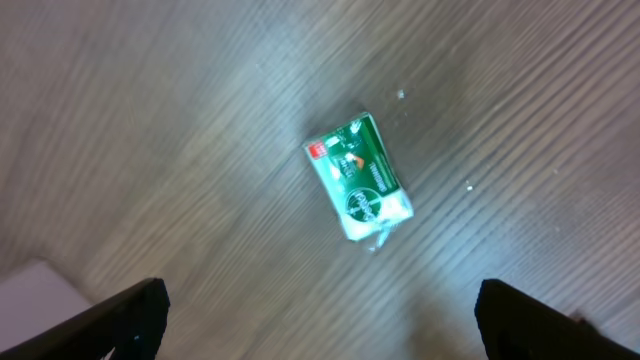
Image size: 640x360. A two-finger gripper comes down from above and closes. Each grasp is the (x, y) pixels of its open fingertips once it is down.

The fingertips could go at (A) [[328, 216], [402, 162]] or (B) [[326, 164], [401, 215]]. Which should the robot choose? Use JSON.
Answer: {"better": "A", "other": "finger_hits_object"}

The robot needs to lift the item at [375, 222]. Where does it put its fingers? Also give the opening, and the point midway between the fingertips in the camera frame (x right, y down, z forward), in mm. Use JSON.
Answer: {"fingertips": [[316, 193], [401, 155]], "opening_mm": 77, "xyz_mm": [34, -3, 269]}

